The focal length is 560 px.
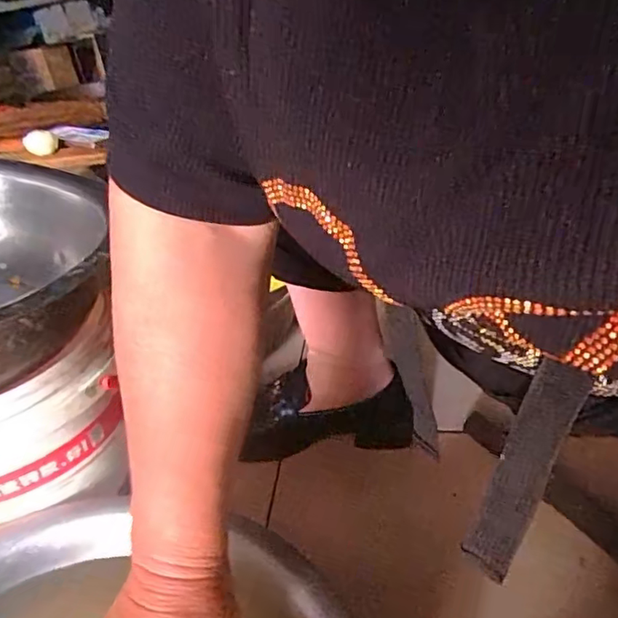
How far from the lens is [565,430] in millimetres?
224

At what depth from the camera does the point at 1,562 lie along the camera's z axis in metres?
0.429

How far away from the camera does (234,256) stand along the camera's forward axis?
0.295 m

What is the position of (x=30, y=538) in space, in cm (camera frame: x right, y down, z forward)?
(-22.9, 18.9, 43.9)

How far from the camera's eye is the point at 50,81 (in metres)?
1.607

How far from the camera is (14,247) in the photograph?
57.8cm

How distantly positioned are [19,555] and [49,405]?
5.16 inches

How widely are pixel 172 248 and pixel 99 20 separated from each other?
6.590 feet

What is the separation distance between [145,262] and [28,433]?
0.219 meters

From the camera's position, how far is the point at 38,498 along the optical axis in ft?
1.461

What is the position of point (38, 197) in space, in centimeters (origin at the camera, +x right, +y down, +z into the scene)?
(-28.0, -11.1, 57.6)

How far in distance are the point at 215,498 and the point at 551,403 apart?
0.178 m

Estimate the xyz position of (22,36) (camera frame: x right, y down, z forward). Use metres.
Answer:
(-0.811, -0.759, 1.604)

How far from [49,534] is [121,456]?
87 millimetres

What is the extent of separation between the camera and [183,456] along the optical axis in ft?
0.957

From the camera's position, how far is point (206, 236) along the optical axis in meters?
0.287

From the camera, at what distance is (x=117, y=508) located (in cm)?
46.3
